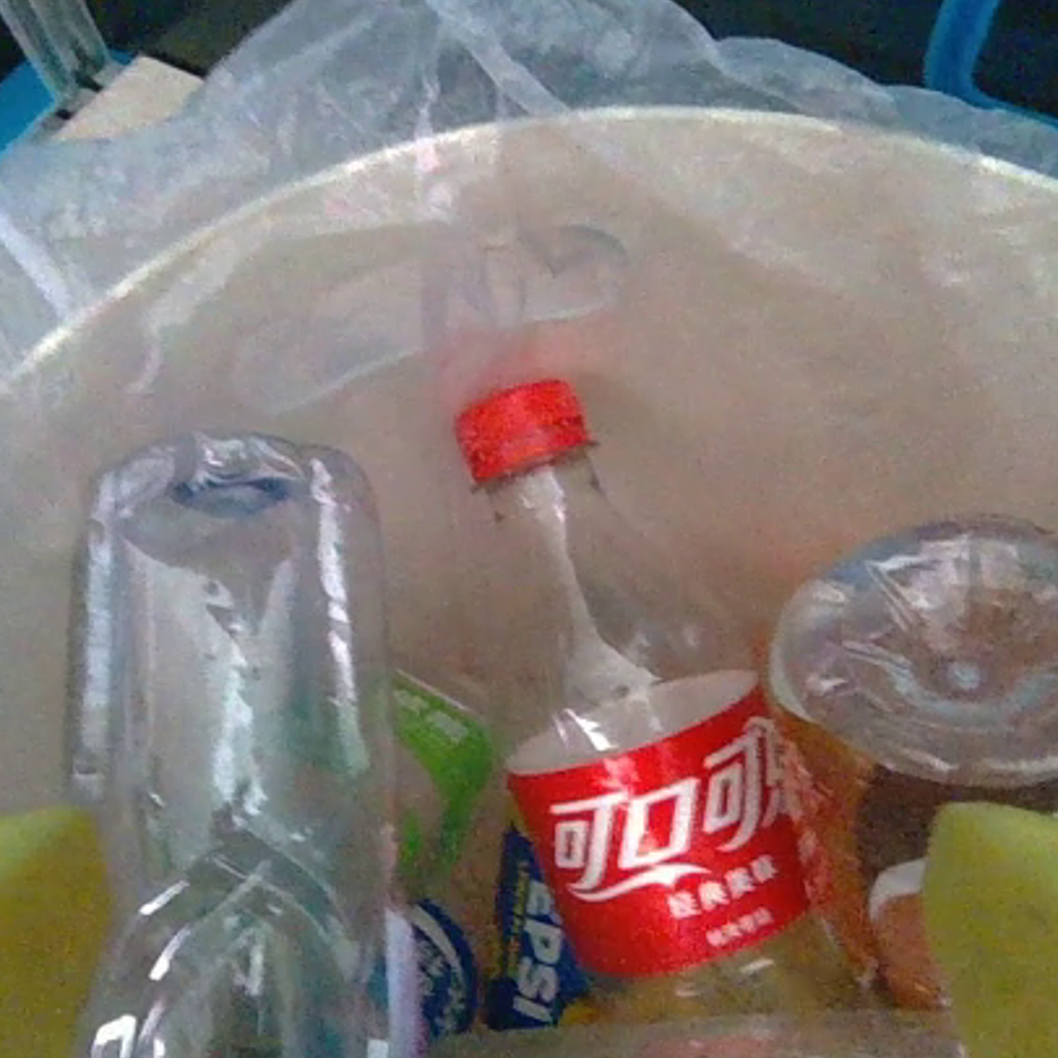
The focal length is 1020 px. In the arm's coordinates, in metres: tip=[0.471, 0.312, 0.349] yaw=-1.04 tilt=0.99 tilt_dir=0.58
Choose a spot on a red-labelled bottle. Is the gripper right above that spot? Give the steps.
Red-labelled bottle: pixel (652, 772)
Where the gripper would land: (567, 1007)
Gap right in the picture ~ 0.022 m
Gap up in the picture ~ 0.037 m
Picture right, in the arm's axes = (cos(yaw), sin(yaw)) = (cos(-1.04), sin(-1.04)) = (0.506, -0.862)
Picture up, in the arm's axes = (-sin(yaw), cos(yaw)) = (0.862, 0.506)
Move = gap right * picture right + gap up * picture up = 0.022 * (0.506, -0.862) + 0.037 * (0.862, 0.506) = (0.043, 0.000) m
Goal = tip + move = (0.471, 0.312) + (0.043, 0.000) = (0.514, 0.312) m
Length of the move = sqrt(0.043**2 + 0.000**2) = 0.043 m
Lined up (within 0.02 m)? 0.043 >= 0.02, so no
